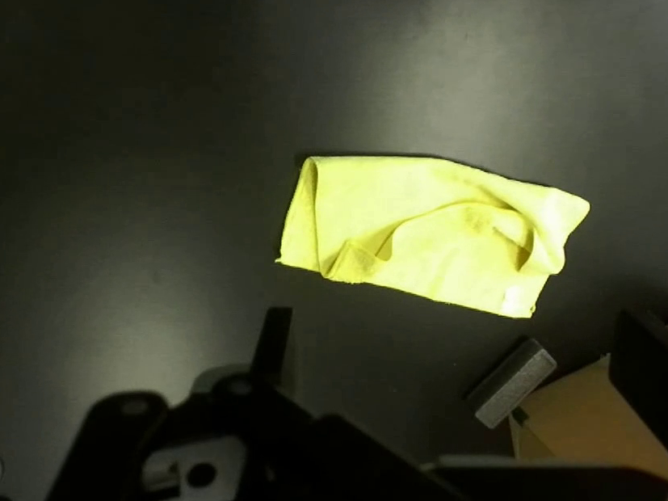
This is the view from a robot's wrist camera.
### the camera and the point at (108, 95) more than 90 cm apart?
No.

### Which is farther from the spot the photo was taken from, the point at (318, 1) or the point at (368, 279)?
The point at (368, 279).

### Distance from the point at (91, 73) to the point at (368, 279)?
32.2 cm.

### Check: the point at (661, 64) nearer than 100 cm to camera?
Yes.

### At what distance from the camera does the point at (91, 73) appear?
48.6 cm.

